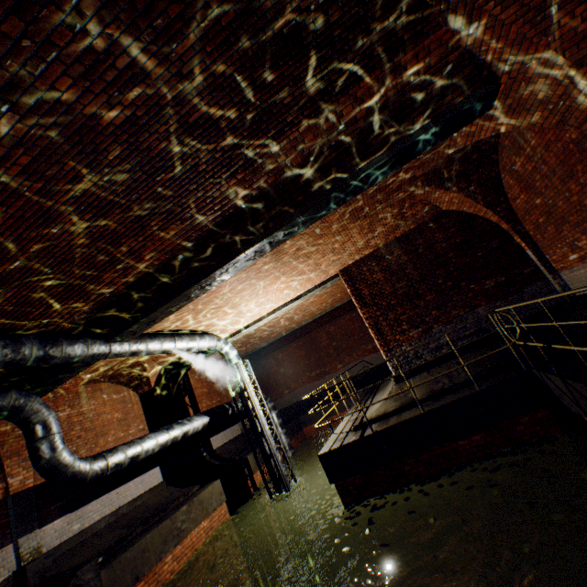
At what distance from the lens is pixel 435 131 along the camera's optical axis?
15.5ft

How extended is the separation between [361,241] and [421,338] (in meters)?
3.42

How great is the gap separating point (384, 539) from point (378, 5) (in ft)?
30.3

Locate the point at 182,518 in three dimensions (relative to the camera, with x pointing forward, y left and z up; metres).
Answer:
(8.36, 3.17, -6.41)

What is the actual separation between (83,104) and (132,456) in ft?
26.7

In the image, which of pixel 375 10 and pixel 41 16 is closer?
pixel 41 16

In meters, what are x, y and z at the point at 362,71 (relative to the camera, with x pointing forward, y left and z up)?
(3.65, -0.86, 2.76)

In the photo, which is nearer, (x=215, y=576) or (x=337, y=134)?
(x=337, y=134)

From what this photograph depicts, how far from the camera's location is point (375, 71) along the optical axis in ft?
12.2

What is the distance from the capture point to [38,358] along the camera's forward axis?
5379 mm

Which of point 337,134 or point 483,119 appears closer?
point 337,134

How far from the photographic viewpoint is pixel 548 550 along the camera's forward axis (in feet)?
18.1

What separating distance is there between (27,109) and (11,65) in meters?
0.38

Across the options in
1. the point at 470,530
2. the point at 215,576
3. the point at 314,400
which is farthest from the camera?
the point at 314,400

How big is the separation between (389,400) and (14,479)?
9.88m

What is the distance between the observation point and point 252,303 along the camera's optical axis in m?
9.82

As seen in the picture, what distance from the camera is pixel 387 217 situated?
27.3 feet

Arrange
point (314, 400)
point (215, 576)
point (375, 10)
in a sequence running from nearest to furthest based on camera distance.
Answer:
point (375, 10)
point (215, 576)
point (314, 400)

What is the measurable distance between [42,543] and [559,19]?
14078 mm

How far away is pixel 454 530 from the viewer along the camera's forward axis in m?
6.08

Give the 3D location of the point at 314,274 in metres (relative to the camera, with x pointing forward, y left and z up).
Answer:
(9.63, -0.68, 0.62)

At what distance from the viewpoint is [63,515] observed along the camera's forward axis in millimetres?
8008

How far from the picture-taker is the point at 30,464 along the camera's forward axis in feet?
25.4
